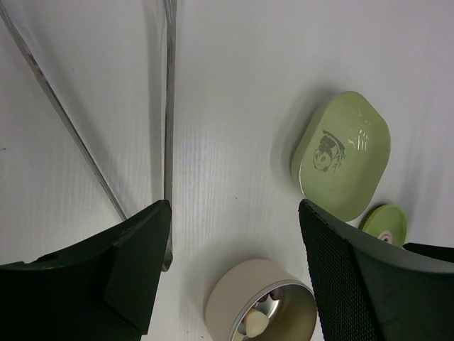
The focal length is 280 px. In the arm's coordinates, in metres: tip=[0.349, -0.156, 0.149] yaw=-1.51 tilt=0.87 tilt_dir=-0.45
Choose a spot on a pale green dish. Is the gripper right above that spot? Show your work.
Pale green dish: at (341, 156)
Where the gripper would land: (164, 174)
Offset right in the picture ≈ 0.244 m
Offset up in the picture ≈ 0.006 m
Picture right, in the arm's axes = (cos(yaw), sin(yaw)) = (cos(-1.51), sin(-1.51)) = (0.061, -0.998)
Picture up, in the arm's axes = (-sin(yaw), cos(yaw)) = (0.998, 0.061)
Move = offset right × picture right + offset up × picture up = 0.244 × (0.061, -0.998) + 0.006 × (0.998, 0.061) = (0.021, -0.243) m
Goal = tip + move = (0.349, -0.156) + (0.021, -0.243) = (0.370, -0.399) m
Length of the move = √(0.021² + (-0.243)²) = 0.244 m
Lined up (within 0.02 m)? 0.244 ≥ 0.02, so no
